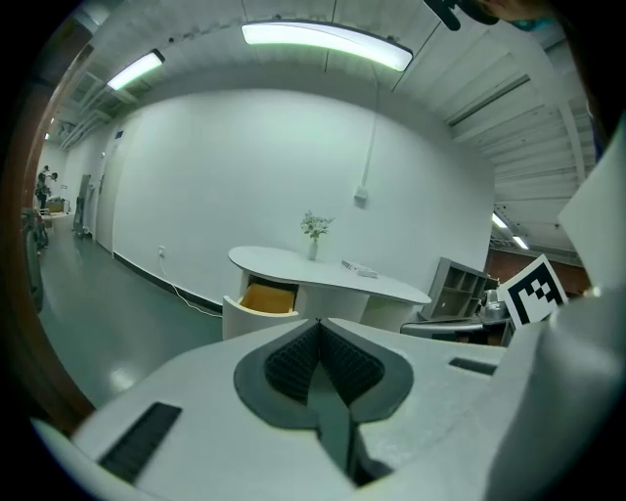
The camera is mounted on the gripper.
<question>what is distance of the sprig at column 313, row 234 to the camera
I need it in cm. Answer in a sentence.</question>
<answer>From where the picture was taken, the sprig at column 313, row 234 is about 93.8 centimeters away.</answer>
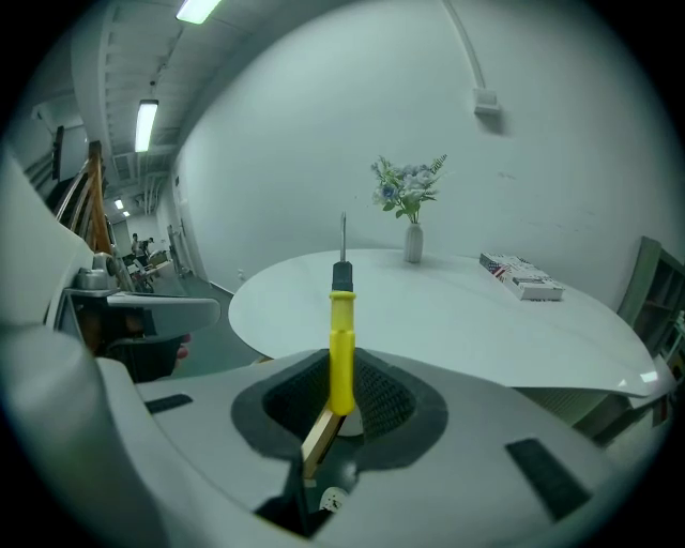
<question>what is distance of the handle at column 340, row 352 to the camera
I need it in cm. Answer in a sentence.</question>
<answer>From where the picture was taken, the handle at column 340, row 352 is about 10.5 centimeters away.</answer>
